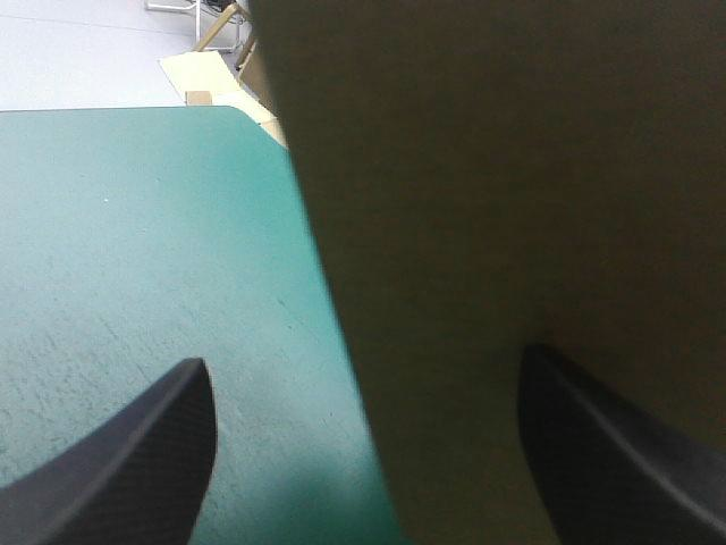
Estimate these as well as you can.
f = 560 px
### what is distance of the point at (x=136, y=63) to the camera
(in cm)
It's 373.1 cm away.

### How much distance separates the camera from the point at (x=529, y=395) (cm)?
Somewhere near 11.2 cm.

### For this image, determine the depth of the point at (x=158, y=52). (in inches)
Estimated at 160.3 in.

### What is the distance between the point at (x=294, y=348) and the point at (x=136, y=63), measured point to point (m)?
Just about 3.651 m.

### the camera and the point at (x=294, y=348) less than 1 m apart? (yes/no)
Yes

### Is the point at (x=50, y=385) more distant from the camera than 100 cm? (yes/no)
No

